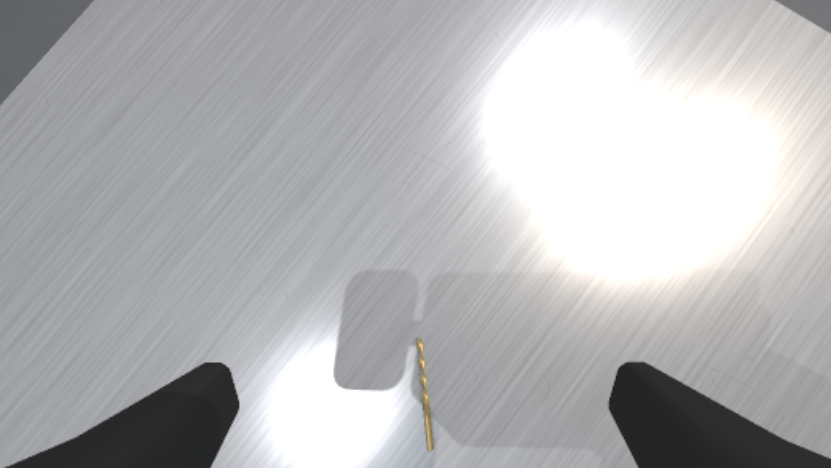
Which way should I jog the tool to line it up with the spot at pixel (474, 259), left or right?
Right for the spot at pixel (474, 259).

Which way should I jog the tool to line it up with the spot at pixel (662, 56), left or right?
Right for the spot at pixel (662, 56).

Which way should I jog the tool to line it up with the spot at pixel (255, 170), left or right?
Left for the spot at pixel (255, 170).

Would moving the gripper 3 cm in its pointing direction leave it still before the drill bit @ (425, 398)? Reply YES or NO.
YES

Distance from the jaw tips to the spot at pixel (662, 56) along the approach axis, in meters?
0.146 m forward.

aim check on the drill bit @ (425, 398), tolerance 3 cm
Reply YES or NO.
NO

